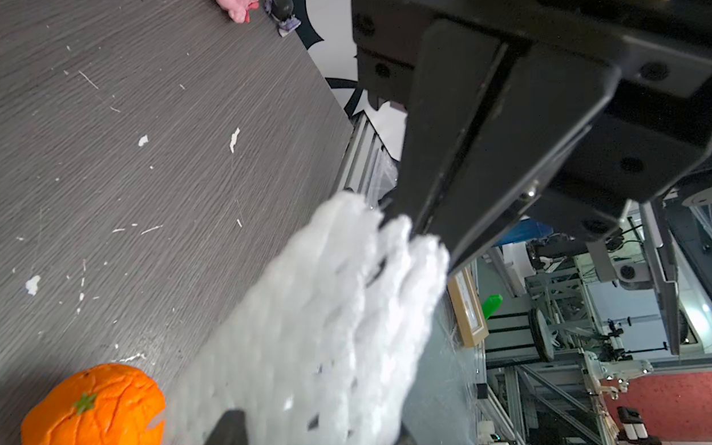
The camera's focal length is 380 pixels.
### how far away is the spot at pixel (106, 79) from the camera in this shot
(Unit: meters)
Depth: 0.284 meters.

### depth from camera for the spot at pixel (267, 65)
(Unit: meters)
Approximately 0.505 meters.

### More than 0.31 meters between the camera and the spot at pixel (306, 28)?
Yes

### Range to the spot at pixel (251, 104) in meters?
0.444 meters from the camera.

### Estimate depth: the spot at pixel (100, 231). (Unit: meters)
Approximately 0.248 meters.

